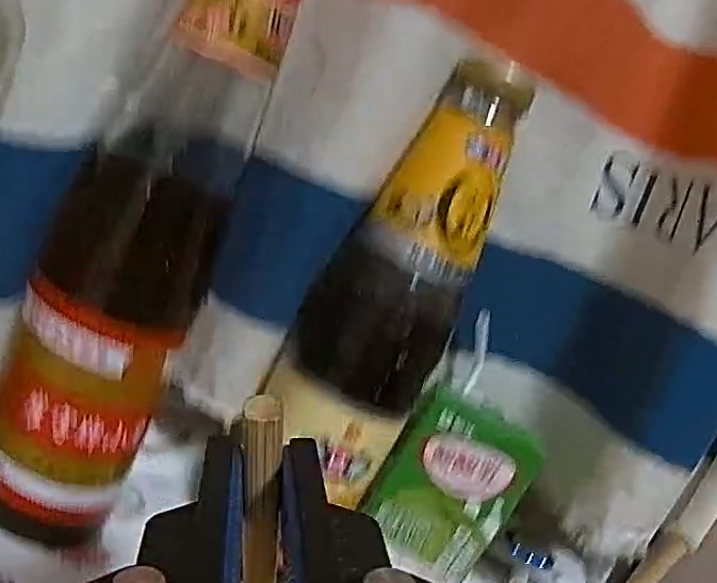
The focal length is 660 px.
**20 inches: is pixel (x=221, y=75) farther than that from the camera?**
no

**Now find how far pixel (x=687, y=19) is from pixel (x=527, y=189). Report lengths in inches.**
5.8 inches

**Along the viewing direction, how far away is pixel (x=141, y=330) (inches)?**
8.3 inches

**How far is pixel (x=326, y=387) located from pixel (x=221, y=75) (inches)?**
4.9 inches

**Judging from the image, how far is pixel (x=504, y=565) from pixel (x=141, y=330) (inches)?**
11.4 inches

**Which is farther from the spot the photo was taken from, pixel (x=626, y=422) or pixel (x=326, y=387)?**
pixel (x=626, y=422)

